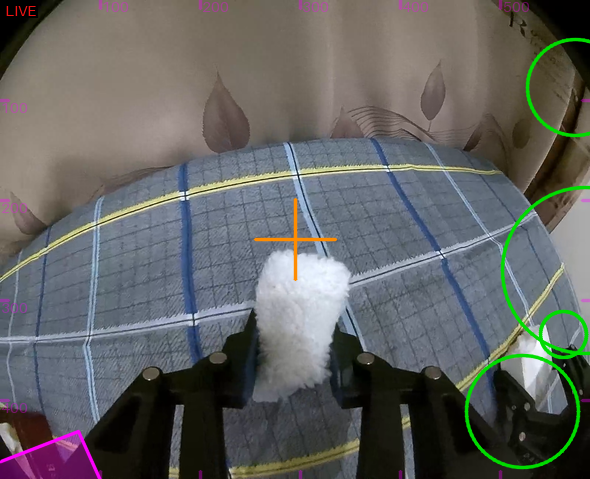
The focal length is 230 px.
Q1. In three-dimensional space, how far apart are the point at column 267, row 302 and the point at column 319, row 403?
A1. 2.9 inches

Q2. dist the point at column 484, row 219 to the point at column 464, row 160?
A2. 5.4 inches

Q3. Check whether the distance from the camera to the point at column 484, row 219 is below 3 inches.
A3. no

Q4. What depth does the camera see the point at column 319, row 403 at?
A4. 4.5 inches

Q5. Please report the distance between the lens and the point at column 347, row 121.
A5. 8.7 inches

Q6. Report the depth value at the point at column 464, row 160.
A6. 10.4 inches

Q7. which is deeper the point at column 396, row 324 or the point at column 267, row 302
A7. the point at column 396, row 324

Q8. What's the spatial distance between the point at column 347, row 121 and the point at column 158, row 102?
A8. 7.8 inches

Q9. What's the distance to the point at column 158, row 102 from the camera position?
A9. 5.5 inches

